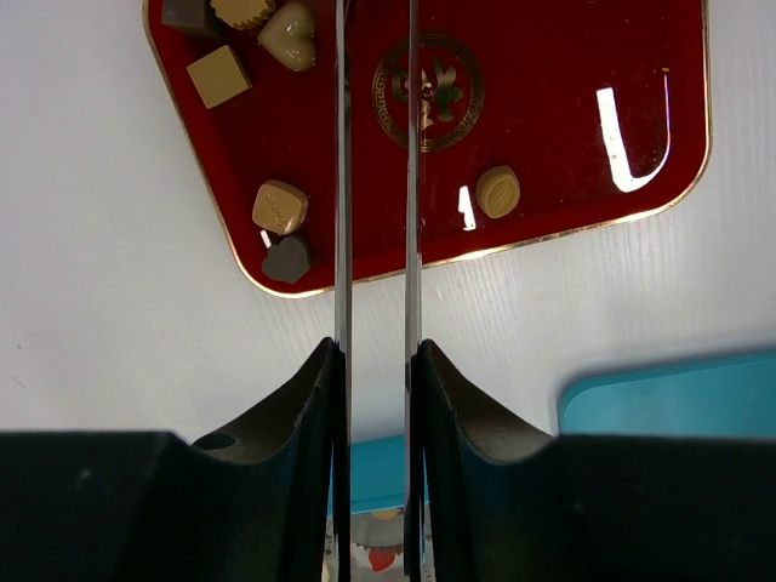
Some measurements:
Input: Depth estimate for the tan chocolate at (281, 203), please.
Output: 10 in
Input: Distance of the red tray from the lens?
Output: 9 in
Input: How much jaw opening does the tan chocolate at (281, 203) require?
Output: 1 in
